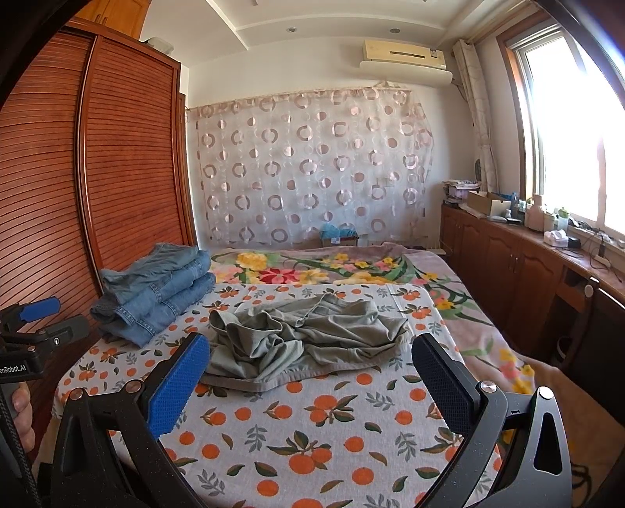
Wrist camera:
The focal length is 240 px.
* **real distance point (300, 162) to the crumpled grey-green cotton pants at (308, 344) (centimeters):** 197
* **depth separation the orange-print sheet at (332, 441) to point (154, 146) (centimeters):** 82
* **depth order the crumpled grey-green cotton pants at (308, 344) vs point (348, 67) - farther:** point (348, 67)
* **Euclidean distance the orange-print sheet at (332, 441) to point (271, 352) (centimeters):** 15
* **point (300, 162) observed depth (centimeters):** 201
* **point (193, 447) camera range (centimeters):** 19
* **closer one (point (257, 197), point (271, 352)):** point (271, 352)
